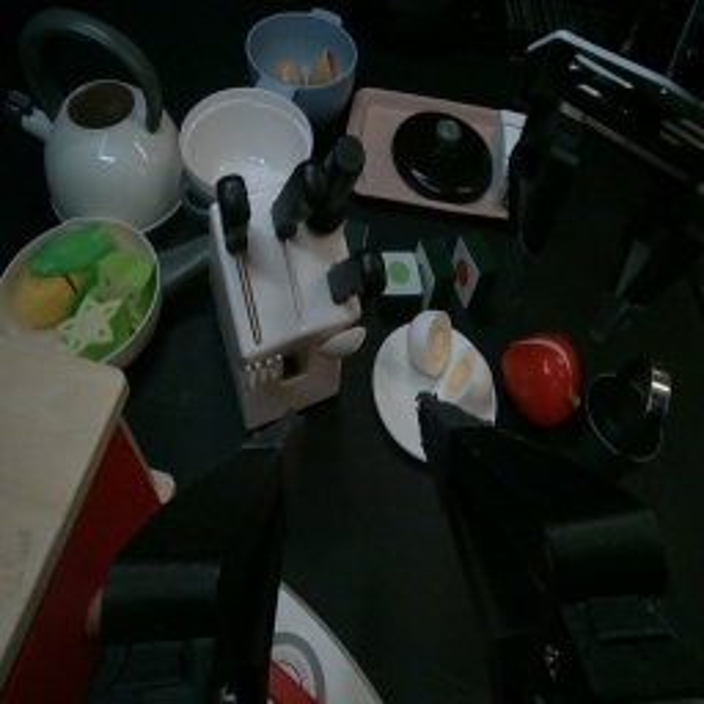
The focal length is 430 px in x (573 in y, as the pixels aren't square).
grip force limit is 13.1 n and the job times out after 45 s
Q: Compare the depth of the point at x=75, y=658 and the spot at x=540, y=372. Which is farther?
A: the spot at x=540, y=372
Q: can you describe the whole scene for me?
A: a gripper is reaching over a dark surface covered in what look like play kitchen items. there's a kettle, a knife block, some bowls with pretend food, a plate with a halved egg and a tray with a black lid on it. part of a wooden-topped red thing sticks in from the left.
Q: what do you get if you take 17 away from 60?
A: 60 minus 17 is 43.
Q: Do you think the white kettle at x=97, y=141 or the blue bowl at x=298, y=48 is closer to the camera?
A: the white kettle
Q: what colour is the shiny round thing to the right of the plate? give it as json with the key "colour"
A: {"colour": "red"}
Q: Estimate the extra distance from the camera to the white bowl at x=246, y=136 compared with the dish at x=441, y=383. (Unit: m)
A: about 0.119 m
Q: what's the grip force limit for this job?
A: the grip force limit is 13.1 n.
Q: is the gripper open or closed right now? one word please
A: open
